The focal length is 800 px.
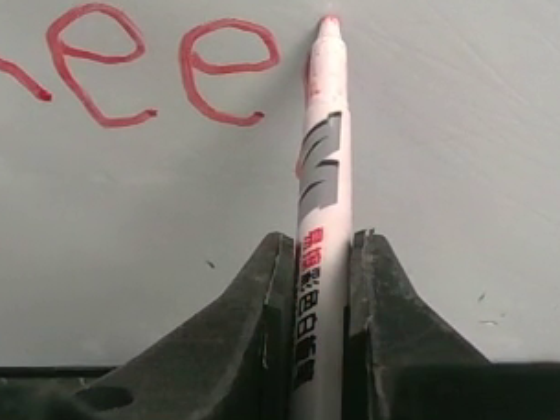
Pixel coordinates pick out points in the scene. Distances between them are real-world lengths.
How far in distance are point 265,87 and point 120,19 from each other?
39 millimetres

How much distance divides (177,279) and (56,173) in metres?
0.055

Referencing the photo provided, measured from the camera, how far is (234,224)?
9.31 inches

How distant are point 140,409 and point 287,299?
4.8cm

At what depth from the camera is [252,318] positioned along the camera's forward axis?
102 millimetres

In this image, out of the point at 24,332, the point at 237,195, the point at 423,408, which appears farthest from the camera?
the point at 24,332

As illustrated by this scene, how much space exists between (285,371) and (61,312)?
0.163 meters

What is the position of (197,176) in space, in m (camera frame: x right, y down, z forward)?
(-0.022, -0.009, 0.221)

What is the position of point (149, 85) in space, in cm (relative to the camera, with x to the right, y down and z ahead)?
(-3.1, -3.1, 19.7)

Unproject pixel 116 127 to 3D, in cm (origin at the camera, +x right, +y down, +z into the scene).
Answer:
(-4.1, -2.1, 20.7)

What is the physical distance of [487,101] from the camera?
0.206m

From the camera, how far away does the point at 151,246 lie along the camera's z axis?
9.50 inches

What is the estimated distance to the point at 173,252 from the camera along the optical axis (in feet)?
0.800

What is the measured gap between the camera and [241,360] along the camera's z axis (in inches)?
3.47

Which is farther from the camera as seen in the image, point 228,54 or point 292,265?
point 228,54

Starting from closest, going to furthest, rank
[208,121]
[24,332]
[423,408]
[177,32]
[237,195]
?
[423,408] → [177,32] → [208,121] → [237,195] → [24,332]

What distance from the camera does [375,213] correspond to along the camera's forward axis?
237 millimetres

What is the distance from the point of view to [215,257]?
247 mm

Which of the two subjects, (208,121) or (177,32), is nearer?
(177,32)

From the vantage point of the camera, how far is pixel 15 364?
28.1 cm

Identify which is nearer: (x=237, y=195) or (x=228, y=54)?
(x=228, y=54)

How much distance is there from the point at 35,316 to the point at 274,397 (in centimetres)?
17.6
